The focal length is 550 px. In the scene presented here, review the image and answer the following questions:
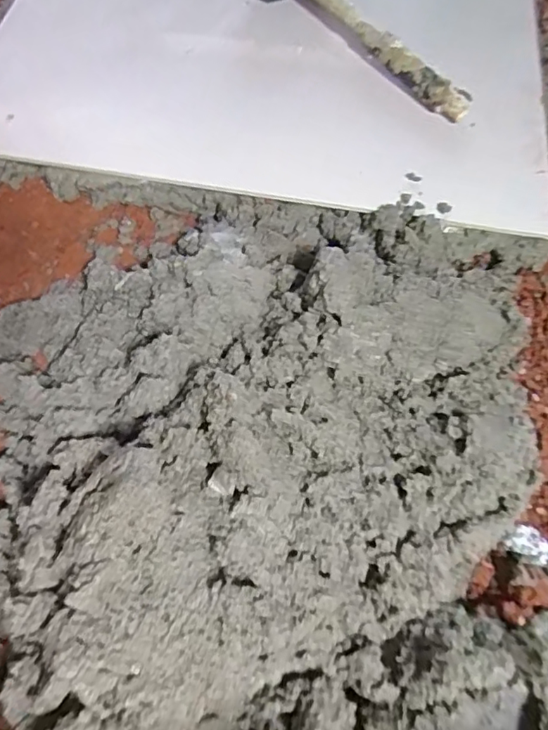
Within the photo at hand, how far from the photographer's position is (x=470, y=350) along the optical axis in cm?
46.6

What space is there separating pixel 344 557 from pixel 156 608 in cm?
12.0

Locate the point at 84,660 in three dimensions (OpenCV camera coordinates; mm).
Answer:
(-94, 147, 280)

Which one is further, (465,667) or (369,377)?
(369,377)

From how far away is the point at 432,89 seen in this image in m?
0.548

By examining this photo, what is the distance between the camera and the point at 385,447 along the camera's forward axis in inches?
17.00

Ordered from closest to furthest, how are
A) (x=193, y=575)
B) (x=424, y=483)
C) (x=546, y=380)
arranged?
(x=193, y=575) → (x=424, y=483) → (x=546, y=380)

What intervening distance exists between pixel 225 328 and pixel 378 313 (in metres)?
0.127

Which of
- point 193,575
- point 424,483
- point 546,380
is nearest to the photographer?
point 193,575

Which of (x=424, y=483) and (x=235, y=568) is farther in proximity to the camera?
(x=424, y=483)

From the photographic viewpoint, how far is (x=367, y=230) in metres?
0.507

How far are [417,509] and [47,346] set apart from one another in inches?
12.87

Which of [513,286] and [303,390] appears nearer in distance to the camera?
[303,390]

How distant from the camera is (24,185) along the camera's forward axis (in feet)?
1.747

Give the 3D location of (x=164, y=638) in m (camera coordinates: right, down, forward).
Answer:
(-0.059, 0.147, 0.303)

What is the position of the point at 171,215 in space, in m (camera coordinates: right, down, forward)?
(-0.102, -0.150, 0.542)

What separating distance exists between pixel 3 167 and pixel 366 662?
529 mm

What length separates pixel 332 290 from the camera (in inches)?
17.63

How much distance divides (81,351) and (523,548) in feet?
1.227

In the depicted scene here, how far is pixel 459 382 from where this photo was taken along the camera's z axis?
447mm

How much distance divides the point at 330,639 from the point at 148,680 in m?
0.123

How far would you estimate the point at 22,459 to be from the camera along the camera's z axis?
16.64 inches

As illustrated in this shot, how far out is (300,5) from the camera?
636mm
